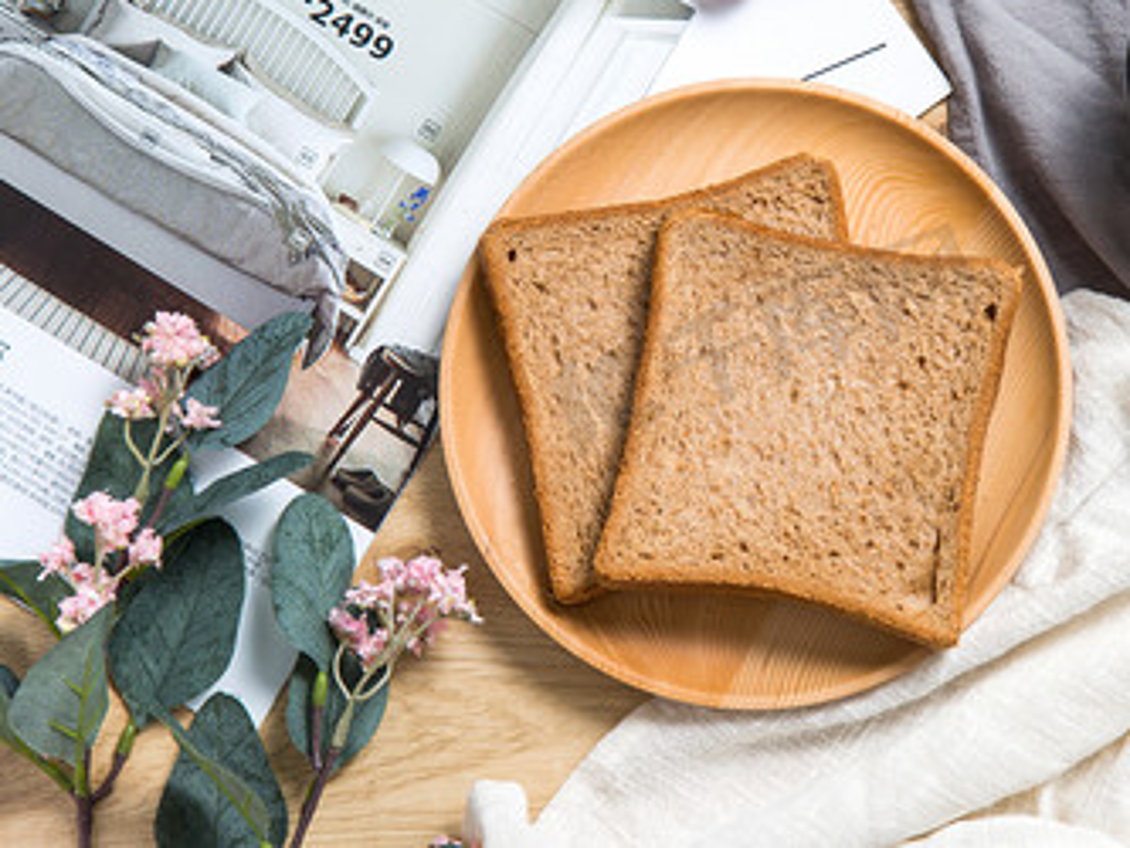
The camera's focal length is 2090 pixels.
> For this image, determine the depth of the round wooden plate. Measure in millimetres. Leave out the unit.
688
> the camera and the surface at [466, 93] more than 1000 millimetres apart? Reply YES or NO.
NO
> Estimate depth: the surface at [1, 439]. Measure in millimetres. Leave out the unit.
696
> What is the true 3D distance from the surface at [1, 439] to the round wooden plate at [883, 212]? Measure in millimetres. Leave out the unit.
303
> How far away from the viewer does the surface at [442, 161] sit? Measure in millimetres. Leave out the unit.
700
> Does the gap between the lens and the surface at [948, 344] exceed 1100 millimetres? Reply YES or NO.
NO
